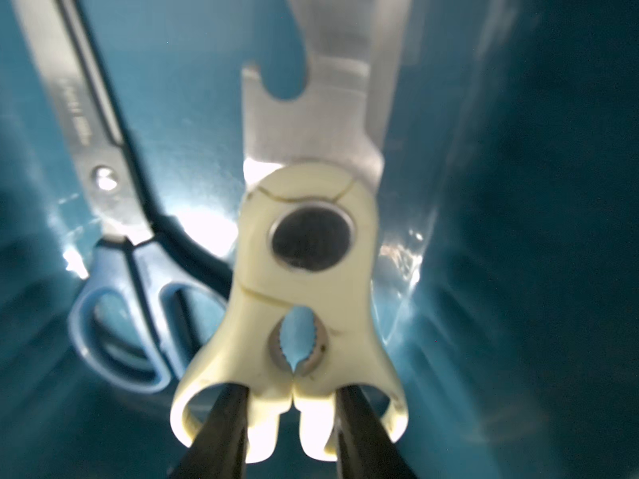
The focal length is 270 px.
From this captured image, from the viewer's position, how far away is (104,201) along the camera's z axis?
8.3 centimetres

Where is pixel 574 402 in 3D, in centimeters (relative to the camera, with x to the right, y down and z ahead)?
(5.7, 3.4, 6.8)

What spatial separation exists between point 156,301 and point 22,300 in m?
0.04

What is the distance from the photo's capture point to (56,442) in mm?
94

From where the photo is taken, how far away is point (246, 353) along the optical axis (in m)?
0.08

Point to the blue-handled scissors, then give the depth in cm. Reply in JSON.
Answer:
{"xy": [122, 323], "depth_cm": 10.8}

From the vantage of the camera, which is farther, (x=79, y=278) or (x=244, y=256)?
(x=79, y=278)

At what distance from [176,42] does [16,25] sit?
4.0 centimetres

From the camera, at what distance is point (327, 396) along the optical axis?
0.278ft

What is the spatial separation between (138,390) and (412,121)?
0.15 metres

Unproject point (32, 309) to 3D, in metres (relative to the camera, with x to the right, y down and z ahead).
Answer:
(-0.098, 0.023, 0.083)

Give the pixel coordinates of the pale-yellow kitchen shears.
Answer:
(304, 232)

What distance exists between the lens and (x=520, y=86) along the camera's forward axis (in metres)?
0.07

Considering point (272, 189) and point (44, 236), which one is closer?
point (272, 189)

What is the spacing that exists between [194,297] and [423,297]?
3.72 inches

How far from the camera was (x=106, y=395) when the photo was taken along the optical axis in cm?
11.4

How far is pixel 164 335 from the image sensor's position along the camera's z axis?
0.10m

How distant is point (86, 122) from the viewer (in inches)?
2.81
